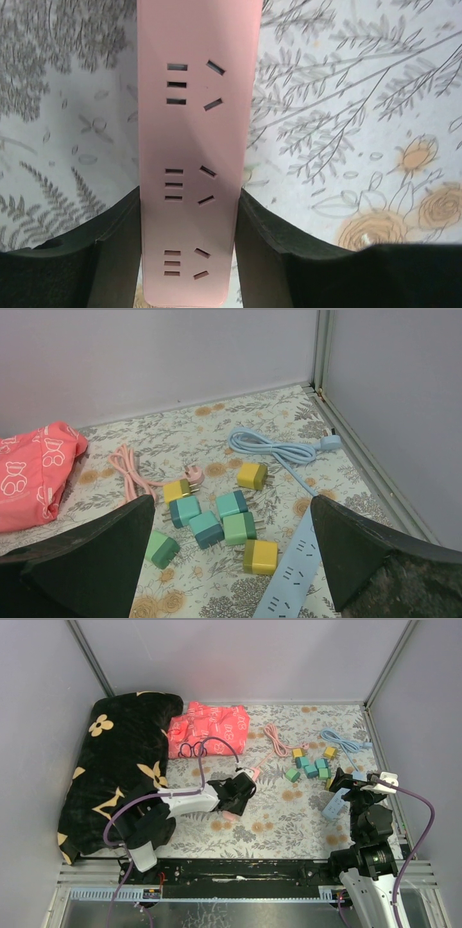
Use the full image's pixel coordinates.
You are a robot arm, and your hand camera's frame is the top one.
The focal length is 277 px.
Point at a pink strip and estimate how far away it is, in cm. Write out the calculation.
Pixel: (190, 129)
Edges: (140, 154), (244, 154)
Apparent span = 244 - 140 = 104 px
Real span ≈ 4.2 cm
Distance = focal length · real span / apparent span = 277 · 4.2 / 104 = 11.2 cm
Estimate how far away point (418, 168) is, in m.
0.145
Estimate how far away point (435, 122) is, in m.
0.136
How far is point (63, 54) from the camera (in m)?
0.129
